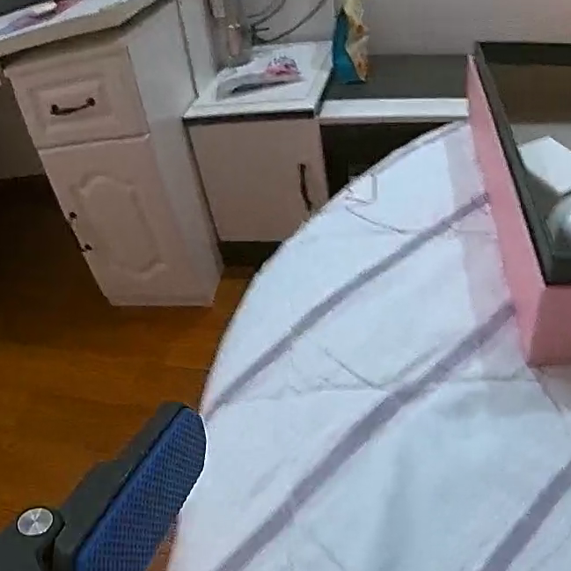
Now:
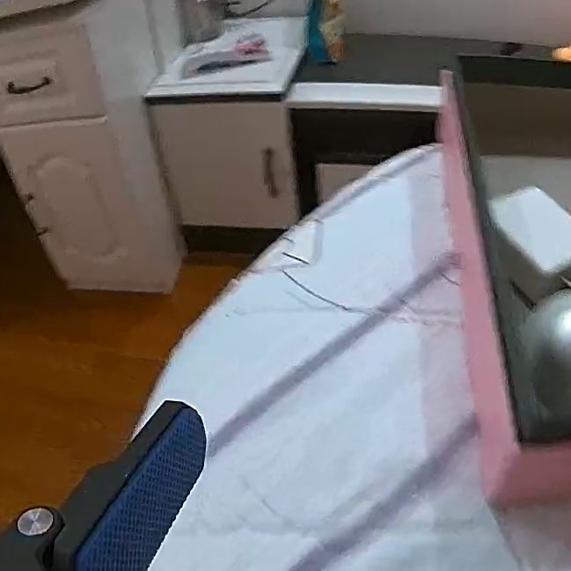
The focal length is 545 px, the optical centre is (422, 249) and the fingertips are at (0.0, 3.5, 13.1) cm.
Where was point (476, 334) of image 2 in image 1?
[509, 240]
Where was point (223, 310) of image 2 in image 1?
[296, 240]
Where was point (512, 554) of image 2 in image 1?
[550, 398]
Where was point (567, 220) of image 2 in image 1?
out of view
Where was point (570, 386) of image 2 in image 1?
out of view
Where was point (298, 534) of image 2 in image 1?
[372, 388]
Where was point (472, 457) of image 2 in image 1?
[512, 330]
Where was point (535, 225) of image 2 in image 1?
[551, 164]
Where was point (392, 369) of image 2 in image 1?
[443, 267]
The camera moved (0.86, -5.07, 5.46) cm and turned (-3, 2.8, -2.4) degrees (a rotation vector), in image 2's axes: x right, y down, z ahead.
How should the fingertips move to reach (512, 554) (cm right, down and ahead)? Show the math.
In image 1: (550, 398)
Lens distortion: too large to triangulate
Estimated depth: about 15.7 cm
Right of the camera: about 3.0 cm
Down from the camera: about 10.0 cm
Offset = (right, down, depth) - fingertips = (3.0, 10.0, 15.7) - (0.0, 3.5, 13.1) = (3.0, 6.5, 2.6) cm
Would closing now pinch that exact spot? no
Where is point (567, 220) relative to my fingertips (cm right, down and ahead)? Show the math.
In image 1: out of view, so can't triangulate
Estimated depth: about 24.5 cm
Right of the camera: about 6.7 cm
Down from the camera: about -1.3 cm
Offset = (right, down, depth) - fingertips = (6.7, -1.3, 24.5) - (0.0, 3.5, 13.1) = (6.7, -4.8, 11.4) cm
Would closing now pinch that exact spot? no
